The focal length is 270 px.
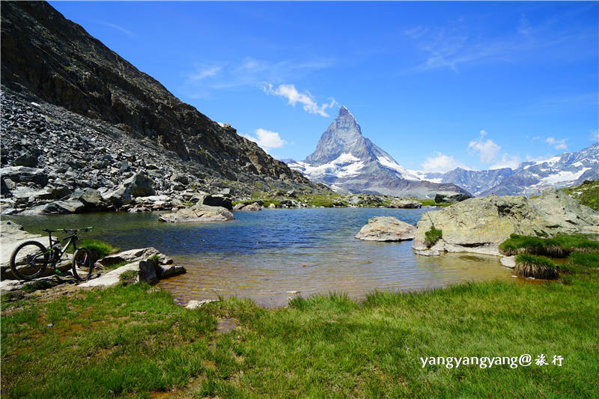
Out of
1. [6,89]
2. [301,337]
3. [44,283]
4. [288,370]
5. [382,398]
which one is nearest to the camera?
[382,398]

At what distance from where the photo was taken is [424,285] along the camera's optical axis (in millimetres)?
15094

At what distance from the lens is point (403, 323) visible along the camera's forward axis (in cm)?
862

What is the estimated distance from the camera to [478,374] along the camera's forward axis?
5801mm

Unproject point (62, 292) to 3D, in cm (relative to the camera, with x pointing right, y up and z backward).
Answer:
(-1052, -412, -1195)

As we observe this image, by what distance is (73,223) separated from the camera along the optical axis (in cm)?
3938

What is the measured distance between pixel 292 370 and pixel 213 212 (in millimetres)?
54466

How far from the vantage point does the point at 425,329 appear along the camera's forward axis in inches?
316

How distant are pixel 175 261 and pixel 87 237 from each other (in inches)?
651

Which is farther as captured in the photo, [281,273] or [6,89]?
[6,89]

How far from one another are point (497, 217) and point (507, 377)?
23.9 meters

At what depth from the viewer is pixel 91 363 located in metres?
6.40

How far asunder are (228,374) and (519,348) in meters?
7.13

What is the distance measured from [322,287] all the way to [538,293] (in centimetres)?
959

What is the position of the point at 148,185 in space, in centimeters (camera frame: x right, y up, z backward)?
(-4346, 410, -7750)

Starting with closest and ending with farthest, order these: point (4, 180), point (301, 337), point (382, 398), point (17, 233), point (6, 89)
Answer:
point (382, 398)
point (301, 337)
point (17, 233)
point (4, 180)
point (6, 89)

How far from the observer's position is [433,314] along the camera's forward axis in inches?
377

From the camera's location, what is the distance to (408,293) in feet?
41.8

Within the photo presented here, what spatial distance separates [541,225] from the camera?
2492 cm

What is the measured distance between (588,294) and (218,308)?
14.8 m

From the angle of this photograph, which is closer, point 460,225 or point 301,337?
point 301,337

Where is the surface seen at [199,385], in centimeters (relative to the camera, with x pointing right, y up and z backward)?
(-216, -403, -581)

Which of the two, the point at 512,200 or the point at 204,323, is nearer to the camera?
the point at 204,323
